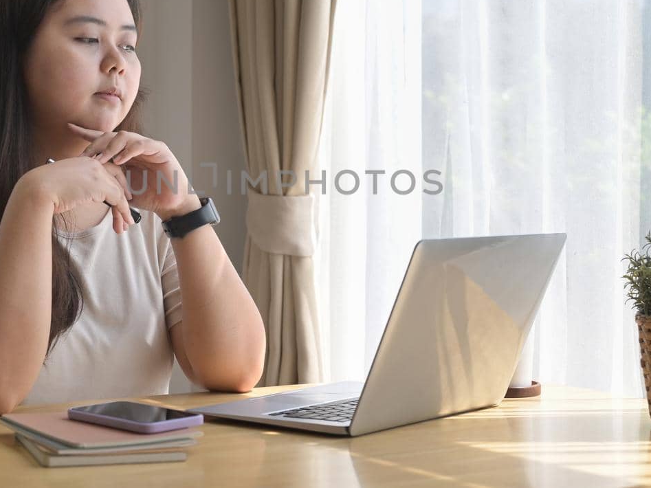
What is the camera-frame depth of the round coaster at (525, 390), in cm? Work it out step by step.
Opposite edges: (505, 393), (541, 389)
Physical size parallel to the image plane ≈ 5.0 cm
Apparent size = √((541 - 505)² + (393 - 389)²) = 36 px
Focal length ≈ 1020 px
Distance from the camera = focal length × physical size / apparent size = 1020 × 5.0 / 36 = 141.7 cm
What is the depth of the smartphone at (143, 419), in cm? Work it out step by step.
Opposite edges: (69, 409), (198, 425)
Physical size parallel to the image plane ≈ 13.9 cm
Apparent size = √((198 - 69)² + (425 - 409)²) = 130 px
Distance from the camera = focal length × physical size / apparent size = 1020 × 13.9 / 130 = 109.1 cm
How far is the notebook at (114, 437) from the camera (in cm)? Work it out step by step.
Opposite edges: (13, 432), (200, 435)
Physical size parallel to the image plane ≈ 18.3 cm
Apparent size = √((200 - 13)² + (435 - 432)²) = 187 px
Distance from the camera = focal length × physical size / apparent size = 1020 × 18.3 / 187 = 99.8 cm
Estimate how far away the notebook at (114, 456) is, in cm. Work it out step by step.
Opposite edges: (18, 444), (188, 452)
Physical size parallel to the image plane ≈ 16.6 cm
Apparent size = √((188 - 18)² + (452 - 444)²) = 170 px
Distance from the camera = focal length × physical size / apparent size = 1020 × 16.6 / 170 = 99.6 cm
